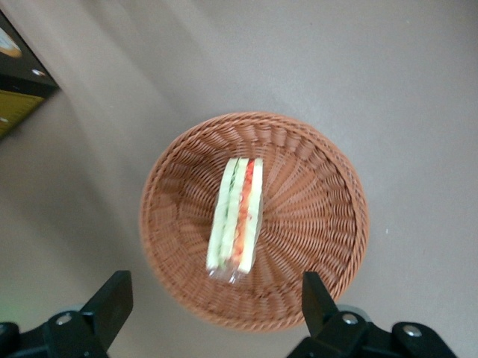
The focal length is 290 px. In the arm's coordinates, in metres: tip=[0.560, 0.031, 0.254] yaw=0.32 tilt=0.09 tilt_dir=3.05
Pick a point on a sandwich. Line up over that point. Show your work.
Sandwich: pixel (237, 218)
Spot straight below the gripper: (241, 208)
Error right in the image ≈ -0.004 m
Error up in the image ≈ -0.009 m
Image right, in the arm's axes = (cos(yaw), sin(yaw)) = (cos(0.32), sin(0.32)) = (0.949, 0.315)
Image up, in the arm's axes = (-sin(yaw), cos(yaw)) = (-0.315, 0.949)
Move = error right × image right + error up × image up = -0.004 × (0.949, 0.315) + (-0.009) × (-0.315, 0.949) = (-0.001, -0.010) m
Goal = tip + move = (0.560, 0.031) + (-0.001, -0.010) = (0.559, 0.021) m
Distance to move = √((-0.001)² + (-0.010)²) = 0.010 m
Lined up already (within 0.02 m)? 0.010 < 0.02, so yes
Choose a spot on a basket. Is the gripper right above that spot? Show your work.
Basket: pixel (314, 224)
Spot straight below the gripper: (241, 208)
Error right in the image ≈ 0.095 m
Error up in the image ≈ -0.038 m
Image right, in the arm's axes = (cos(yaw), sin(yaw)) = (cos(0.32), sin(0.32)) = (0.949, 0.315)
Image up, in the arm's axes = (-sin(yaw), cos(yaw)) = (-0.315, 0.949)
Move = error right × image right + error up × image up = 0.095 × (0.949, 0.315) + (-0.038) × (-0.315, 0.949) = (0.102, -0.006) m
Goal = tip + move = (0.560, 0.031) + (0.102, -0.006) = (0.662, 0.025) m
Distance to move = √(0.102² + (-0.006)²) = 0.102 m
Lined up (within 0.02 m)? 0.102 ≥ 0.02, so no
